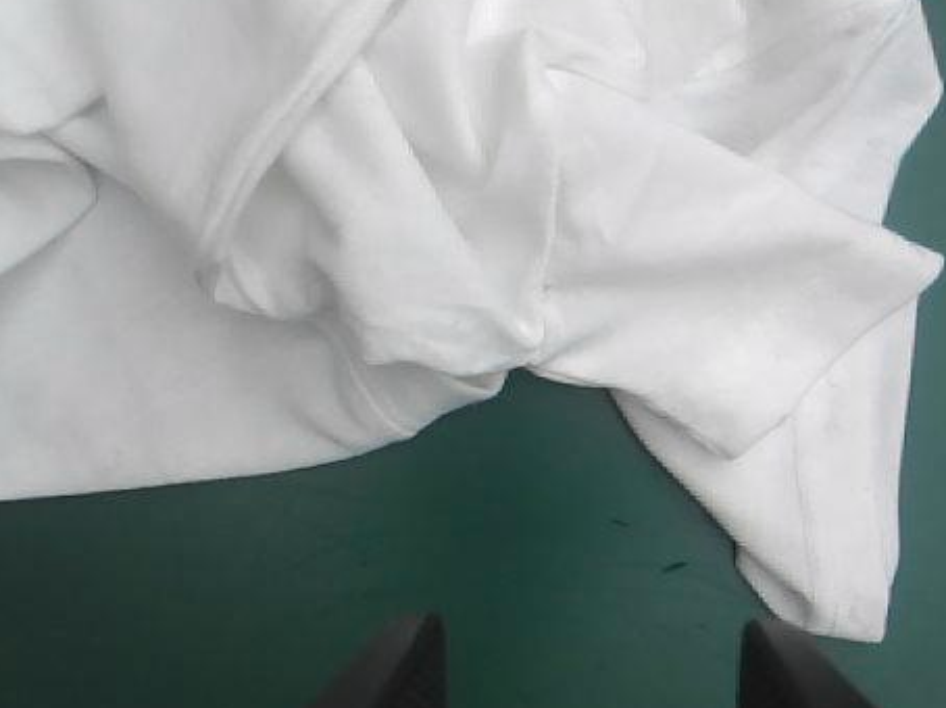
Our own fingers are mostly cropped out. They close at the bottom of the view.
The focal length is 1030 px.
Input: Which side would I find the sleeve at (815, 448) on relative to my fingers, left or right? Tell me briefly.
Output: Measured against the claw, the sleeve at (815, 448) lies right.
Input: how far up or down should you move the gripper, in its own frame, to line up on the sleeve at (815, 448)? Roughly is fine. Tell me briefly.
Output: It's 3 cm down.
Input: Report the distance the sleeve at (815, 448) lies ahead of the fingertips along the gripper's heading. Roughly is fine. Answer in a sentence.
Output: Along the tool axis, the sleeve at (815, 448) sits beyond the tool tip by 14 cm.
